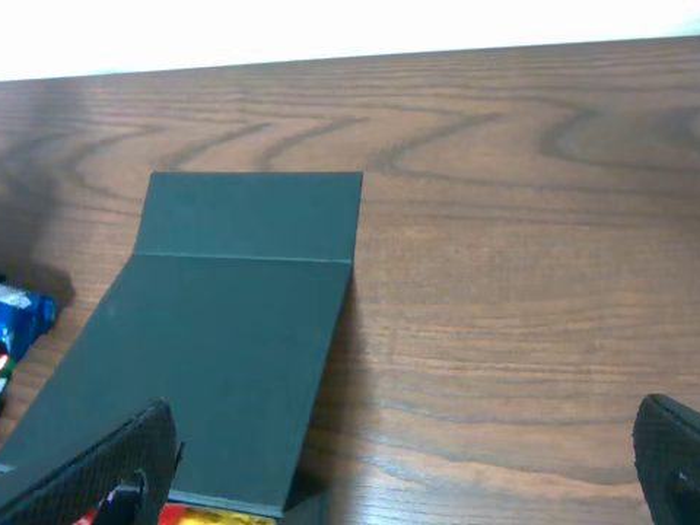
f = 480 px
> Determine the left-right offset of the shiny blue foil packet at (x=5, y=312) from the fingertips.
left by 0.313 meters
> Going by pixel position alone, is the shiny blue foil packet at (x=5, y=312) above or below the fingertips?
above
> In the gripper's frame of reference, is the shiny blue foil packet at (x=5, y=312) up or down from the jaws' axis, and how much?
down by 0.121 meters
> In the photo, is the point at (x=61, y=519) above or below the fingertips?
below
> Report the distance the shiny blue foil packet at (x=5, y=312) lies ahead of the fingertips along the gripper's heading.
0.246 meters
